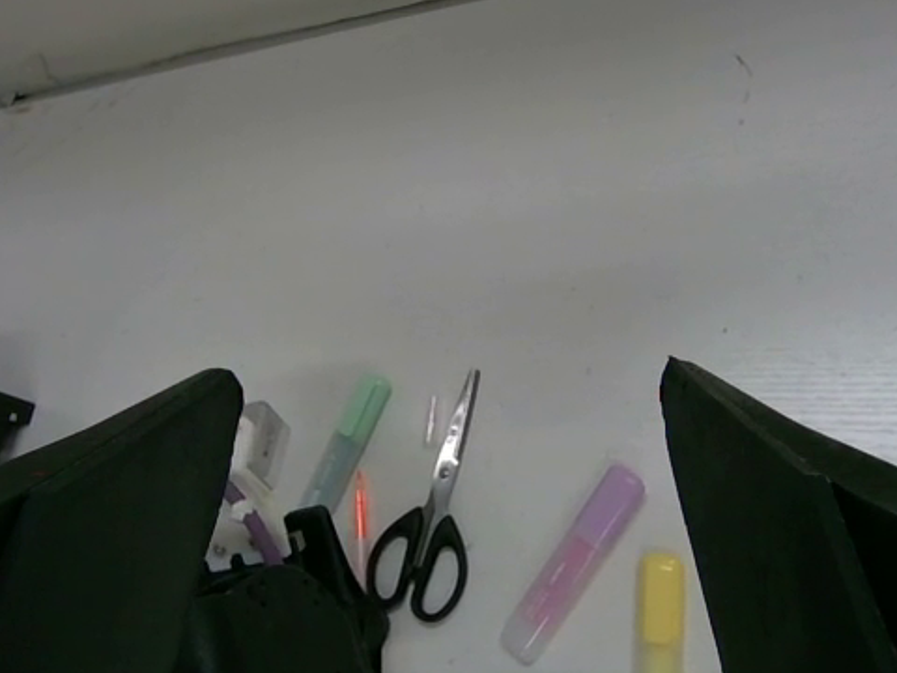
If objects are stored in an array ordered by image column, with index 0 at the left, which gets the last index: the scissors or the pink highlighter at pixel (617, 496)? The pink highlighter
Which piece, right or left, would the scissors land in if the picture were sliced top to bottom at a point between the pink highlighter at pixel (617, 496) and the scissors? Left
